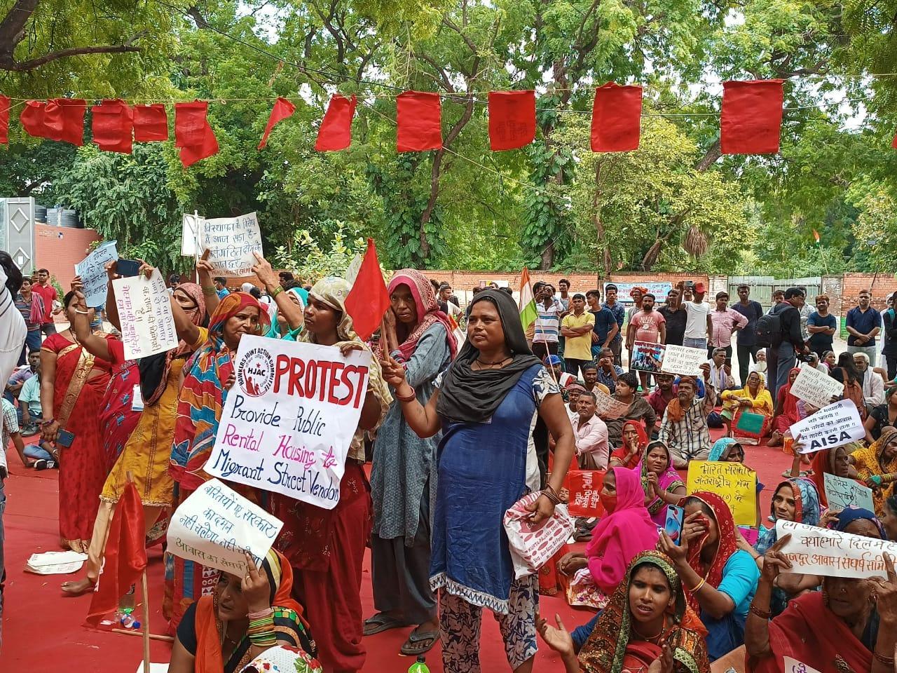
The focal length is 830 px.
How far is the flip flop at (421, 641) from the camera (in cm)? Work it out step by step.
Opposite edges: (400, 653), (438, 632)
Actual size ≈ 22.3 cm
Apparent size = √((438 - 400)² + (653 - 632)²) = 43 px
Distance from the camera = focal length × actual size / apparent size = 830 × 22.3 / 43 = 430.4 cm
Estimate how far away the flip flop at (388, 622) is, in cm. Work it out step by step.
Opposite edges: (363, 634), (408, 623)
Actual size ≈ 24.6 cm
Apparent size = √((408 - 363)² + (634 - 623)²) = 46 px
Distance from the camera = focal length × actual size / apparent size = 830 × 24.6 / 46 = 443.9 cm
